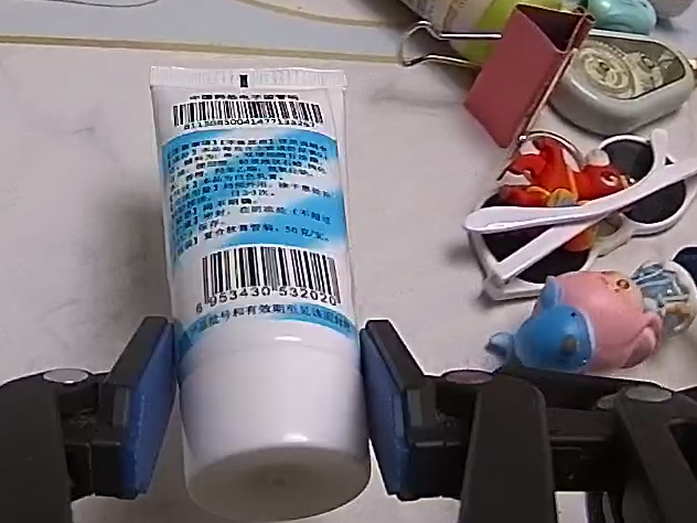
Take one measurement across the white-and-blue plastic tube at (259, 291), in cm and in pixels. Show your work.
True size ≈ 3.4 cm
Edge pixels: (170, 298), (351, 284)
Size in the image = √((351 − 170)² + (298 − 284)²) = 182 px
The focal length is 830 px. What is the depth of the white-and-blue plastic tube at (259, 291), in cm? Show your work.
Depth = focal length × true size ÷ size in the image = 830 × 3.4 ÷ 182 = 15.5 cm
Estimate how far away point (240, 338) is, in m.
0.141
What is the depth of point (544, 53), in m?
0.276
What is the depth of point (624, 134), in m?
0.324
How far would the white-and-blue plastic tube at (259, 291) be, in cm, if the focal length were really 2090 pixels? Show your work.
Depth = focal length × true size ÷ size in the image = 2090 × 3.4 ÷ 182 = 39.0 cm
